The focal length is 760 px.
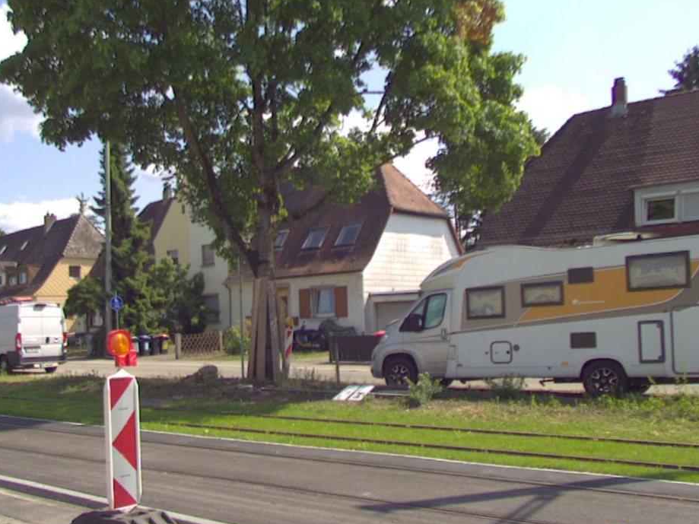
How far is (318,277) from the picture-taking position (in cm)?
3447

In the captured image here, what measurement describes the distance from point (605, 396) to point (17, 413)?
10881mm

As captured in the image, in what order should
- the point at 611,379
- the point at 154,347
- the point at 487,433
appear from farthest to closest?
the point at 154,347 > the point at 611,379 > the point at 487,433

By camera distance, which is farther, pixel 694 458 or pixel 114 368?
pixel 114 368

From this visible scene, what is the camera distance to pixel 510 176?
17149 mm

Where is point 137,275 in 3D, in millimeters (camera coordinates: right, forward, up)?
(-10284, 35826, -622)

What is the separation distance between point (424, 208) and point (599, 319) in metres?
24.3

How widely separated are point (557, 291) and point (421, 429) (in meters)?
4.42

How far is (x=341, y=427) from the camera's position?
466 inches

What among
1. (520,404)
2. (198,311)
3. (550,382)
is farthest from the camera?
(198,311)

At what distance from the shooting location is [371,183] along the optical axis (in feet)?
59.7

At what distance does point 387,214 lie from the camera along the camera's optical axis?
115 feet

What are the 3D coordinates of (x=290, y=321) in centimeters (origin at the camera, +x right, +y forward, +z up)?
(-141, 1788, -136)

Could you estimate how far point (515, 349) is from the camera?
1464cm

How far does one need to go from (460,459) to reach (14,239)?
62638 millimetres

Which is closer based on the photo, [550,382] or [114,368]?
[550,382]

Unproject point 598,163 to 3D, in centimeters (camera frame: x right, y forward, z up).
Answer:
(935, 3080, 354)

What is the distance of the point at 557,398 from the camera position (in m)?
15.1

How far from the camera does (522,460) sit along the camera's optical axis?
870 centimetres

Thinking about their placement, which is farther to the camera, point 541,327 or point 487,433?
point 541,327

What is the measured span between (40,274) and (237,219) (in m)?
40.3

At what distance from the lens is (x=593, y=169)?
30736 mm

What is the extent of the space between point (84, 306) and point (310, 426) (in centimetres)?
3295
